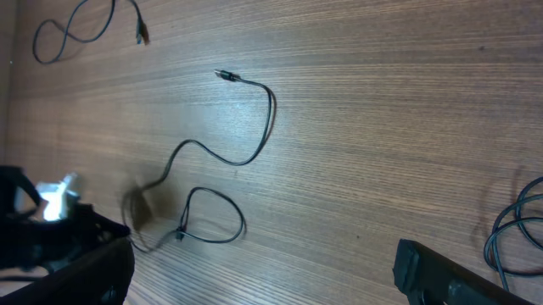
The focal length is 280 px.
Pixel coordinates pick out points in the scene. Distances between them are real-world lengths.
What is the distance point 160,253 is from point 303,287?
0.243m

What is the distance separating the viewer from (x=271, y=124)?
355 millimetres

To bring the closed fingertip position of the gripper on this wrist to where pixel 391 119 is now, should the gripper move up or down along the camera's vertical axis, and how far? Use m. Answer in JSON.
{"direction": "up", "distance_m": 0.069}

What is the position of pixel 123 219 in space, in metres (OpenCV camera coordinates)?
(-0.258, 0.121, 0.486)

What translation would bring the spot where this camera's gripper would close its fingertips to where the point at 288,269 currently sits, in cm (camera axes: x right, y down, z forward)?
(2.4, 11.1, 24.5)

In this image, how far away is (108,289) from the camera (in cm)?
8.0

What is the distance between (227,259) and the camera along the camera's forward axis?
38.1 cm

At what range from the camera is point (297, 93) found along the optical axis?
0.340 metres

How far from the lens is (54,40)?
0.613m

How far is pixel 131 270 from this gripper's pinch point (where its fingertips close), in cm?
4.8

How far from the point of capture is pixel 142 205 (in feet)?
1.521

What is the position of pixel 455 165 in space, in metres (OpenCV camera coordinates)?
(0.179, 0.013, 0.263)

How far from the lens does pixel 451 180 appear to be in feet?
0.865

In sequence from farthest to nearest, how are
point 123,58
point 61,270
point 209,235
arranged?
point 123,58 → point 209,235 → point 61,270

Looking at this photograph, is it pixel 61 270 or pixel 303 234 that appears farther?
pixel 303 234

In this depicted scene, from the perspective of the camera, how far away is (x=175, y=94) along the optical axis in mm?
436

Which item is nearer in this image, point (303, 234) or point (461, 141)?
point (461, 141)

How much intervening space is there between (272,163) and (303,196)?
2.24 inches

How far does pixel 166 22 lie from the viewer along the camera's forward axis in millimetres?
449

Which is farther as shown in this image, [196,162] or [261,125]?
[196,162]

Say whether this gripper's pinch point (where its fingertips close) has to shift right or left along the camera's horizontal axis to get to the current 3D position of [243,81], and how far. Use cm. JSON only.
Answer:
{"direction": "left", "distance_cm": 3.5}

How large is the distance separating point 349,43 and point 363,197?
0.572ft

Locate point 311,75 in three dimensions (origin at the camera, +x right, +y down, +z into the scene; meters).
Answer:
(0.052, -0.092, 0.332)

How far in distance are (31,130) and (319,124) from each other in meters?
0.706

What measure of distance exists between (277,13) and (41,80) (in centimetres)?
60.7

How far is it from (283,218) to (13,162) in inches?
29.59

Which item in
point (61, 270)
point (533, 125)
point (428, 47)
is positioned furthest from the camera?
point (428, 47)
